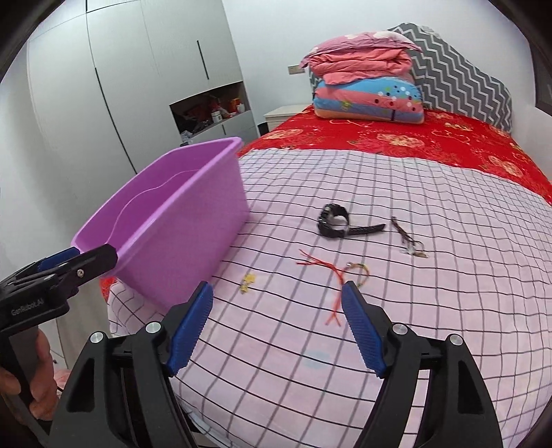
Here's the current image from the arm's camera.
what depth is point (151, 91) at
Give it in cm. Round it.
115
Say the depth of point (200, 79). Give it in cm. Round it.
149
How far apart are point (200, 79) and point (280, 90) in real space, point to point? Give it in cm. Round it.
84
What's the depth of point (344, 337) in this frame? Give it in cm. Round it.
26
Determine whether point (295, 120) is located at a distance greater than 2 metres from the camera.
No.
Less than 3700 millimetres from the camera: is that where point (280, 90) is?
Yes.
